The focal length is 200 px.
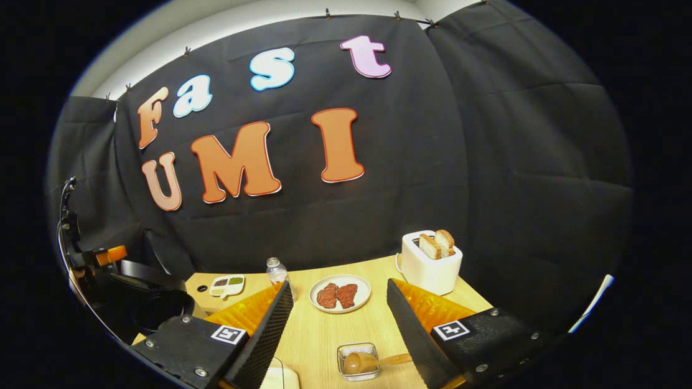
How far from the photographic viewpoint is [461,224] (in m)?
0.790

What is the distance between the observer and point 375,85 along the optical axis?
636 mm

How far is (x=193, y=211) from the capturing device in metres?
0.658

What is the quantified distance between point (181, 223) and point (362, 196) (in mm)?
811

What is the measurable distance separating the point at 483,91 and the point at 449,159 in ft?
1.215

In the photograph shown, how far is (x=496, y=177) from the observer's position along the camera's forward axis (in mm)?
598

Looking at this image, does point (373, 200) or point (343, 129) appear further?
point (373, 200)

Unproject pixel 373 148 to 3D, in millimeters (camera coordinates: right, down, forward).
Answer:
(97, -184, 682)

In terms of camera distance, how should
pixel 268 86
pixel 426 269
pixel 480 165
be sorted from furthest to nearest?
pixel 480 165
pixel 268 86
pixel 426 269

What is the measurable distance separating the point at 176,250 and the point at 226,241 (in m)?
0.312

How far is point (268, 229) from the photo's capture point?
708 millimetres

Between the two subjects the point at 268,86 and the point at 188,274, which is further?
the point at 188,274

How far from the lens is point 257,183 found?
667 millimetres

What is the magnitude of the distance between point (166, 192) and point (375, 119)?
0.950 m

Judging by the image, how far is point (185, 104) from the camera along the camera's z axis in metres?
0.554

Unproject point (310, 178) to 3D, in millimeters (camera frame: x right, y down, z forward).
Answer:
(-124, -64, 683)

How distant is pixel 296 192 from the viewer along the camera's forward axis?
2.259 ft
